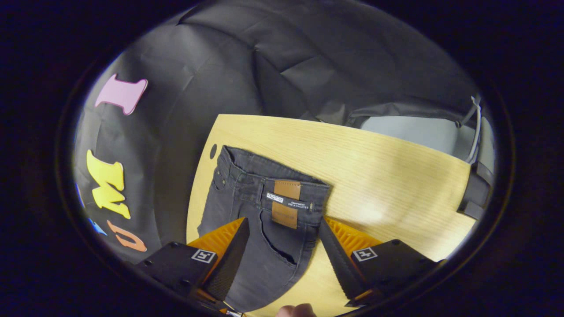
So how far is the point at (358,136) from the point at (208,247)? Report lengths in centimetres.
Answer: 18.6 cm
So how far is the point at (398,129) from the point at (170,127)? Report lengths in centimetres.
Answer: 111.9 cm
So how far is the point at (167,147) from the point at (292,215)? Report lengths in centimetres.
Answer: 49.9 cm
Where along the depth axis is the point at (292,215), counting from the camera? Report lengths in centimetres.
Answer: 16.0 cm
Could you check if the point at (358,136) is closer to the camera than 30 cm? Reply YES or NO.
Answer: YES
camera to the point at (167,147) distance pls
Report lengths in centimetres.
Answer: 38.2 cm
